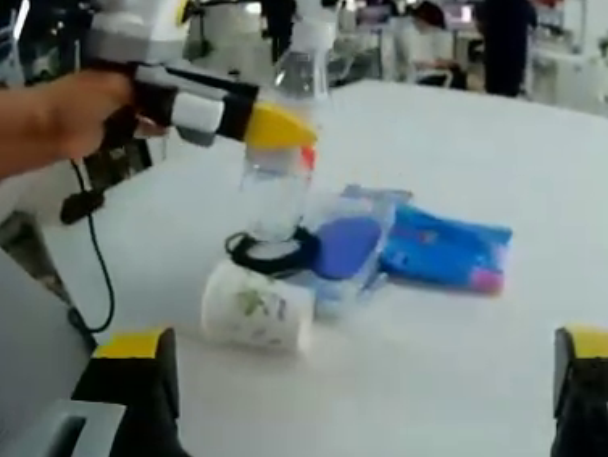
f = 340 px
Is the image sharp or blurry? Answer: The image is rather blurry.
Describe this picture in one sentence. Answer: A hand holds a gripper tool with a yellow tip by a clear plastic bottle on a white table, with a white cup and blue packaged items nearby.
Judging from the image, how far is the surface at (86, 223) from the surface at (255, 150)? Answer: 44.4 cm.
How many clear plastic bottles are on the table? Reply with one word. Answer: One
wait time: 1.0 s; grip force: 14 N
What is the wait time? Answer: The wait time is 1.0 s.
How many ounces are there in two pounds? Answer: There are 32 ounces in two pounds.
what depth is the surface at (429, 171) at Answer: 53.3 cm.
